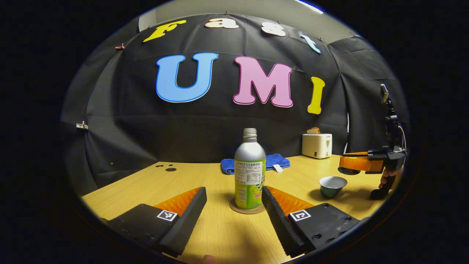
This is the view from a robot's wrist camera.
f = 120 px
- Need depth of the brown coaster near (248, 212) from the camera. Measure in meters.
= 0.192
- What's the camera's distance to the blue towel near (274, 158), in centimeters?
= 58.4
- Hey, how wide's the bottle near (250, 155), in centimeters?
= 5.7
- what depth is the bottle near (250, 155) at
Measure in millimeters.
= 196
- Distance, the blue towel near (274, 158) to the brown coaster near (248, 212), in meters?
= 0.434
